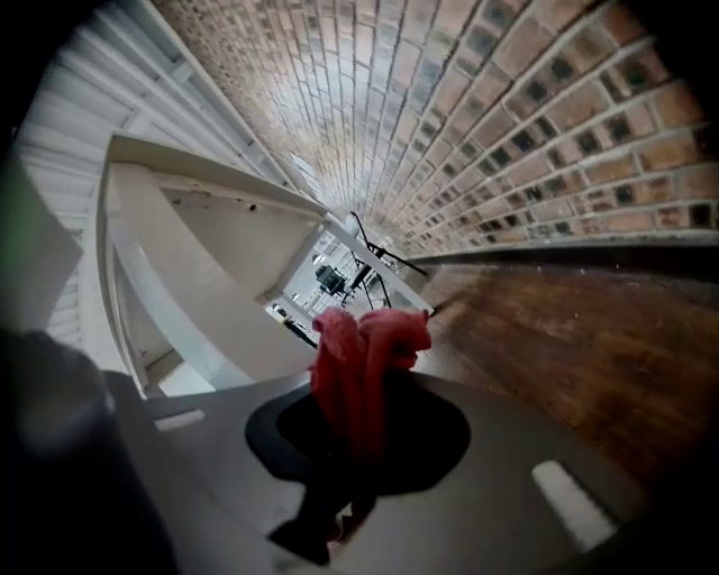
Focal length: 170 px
Question: Give me the depth of the table at pixel column 236, row 225. Measure in cm. Reply in plain English.
Answer: The table at pixel column 236, row 225 sits 30.1 cm from the camera.

Question: Determine whether the point at column 239, row 230 or the point at column 307, row 276 is closer to the camera. Reply in plain English.
Answer: The point at column 239, row 230 and the point at column 307, row 276 differ in depth, and the closer of them is the point at column 239, row 230.

Question: Does the point at column 493, row 220 appear closer to the camera than the point at column 421, row 220 in this picture?
Answer: Yep.

Question: The table at pixel column 236, row 225 is how far from the point at column 239, row 230? Measure in cm. Reply in plain English.
Answer: The point at column 239, row 230 and the table at pixel column 236, row 225 are 2.8 cm apart.

Question: how far is it the point at column 309, row 249 to the point at column 421, row 220
Measure in cm. Reply in plain English.
Answer: The estimated distance from the point at column 421, row 220 to the point at column 309, row 249 is 62.4 cm.

Question: I want the one farther from the camera, the point at column 309, row 249 or the point at column 297, row 211. Reply in plain English.
Answer: Of the point at column 309, row 249 and the point at column 297, row 211, the more distant from the viewpoint is the point at column 309, row 249.

